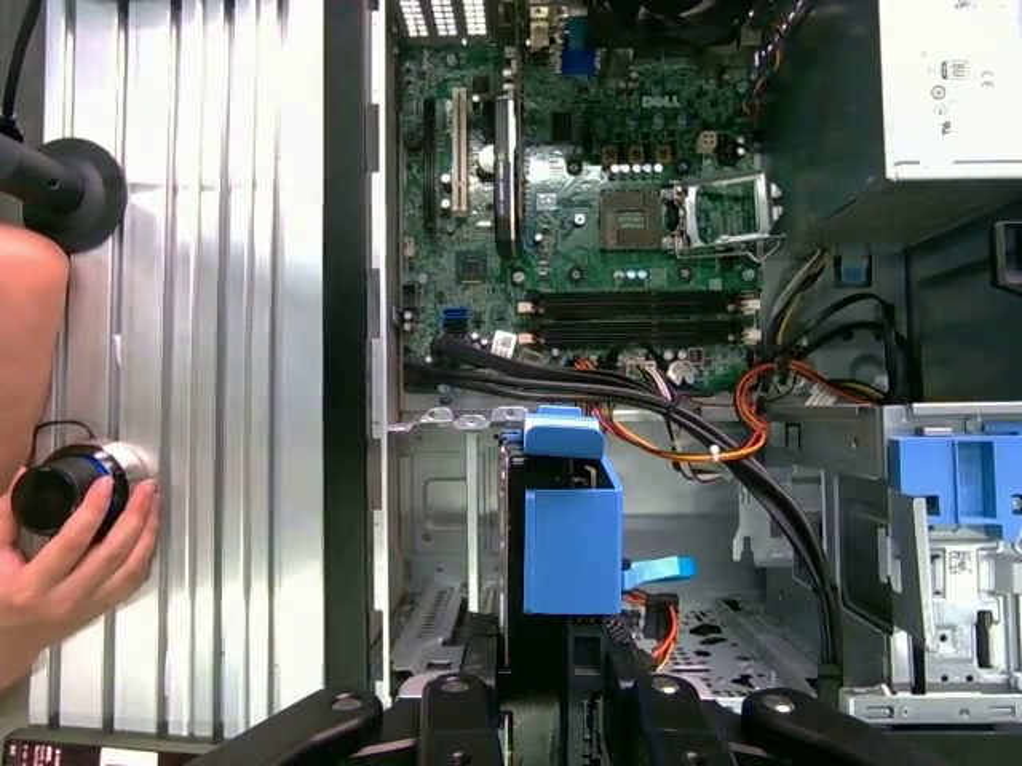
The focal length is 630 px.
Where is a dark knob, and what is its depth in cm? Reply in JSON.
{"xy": [48, 493], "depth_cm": 40.3}
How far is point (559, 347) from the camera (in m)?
0.43
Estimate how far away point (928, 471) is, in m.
0.27
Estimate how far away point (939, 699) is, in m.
0.27
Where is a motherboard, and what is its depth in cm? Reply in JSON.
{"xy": [583, 216], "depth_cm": 43.5}
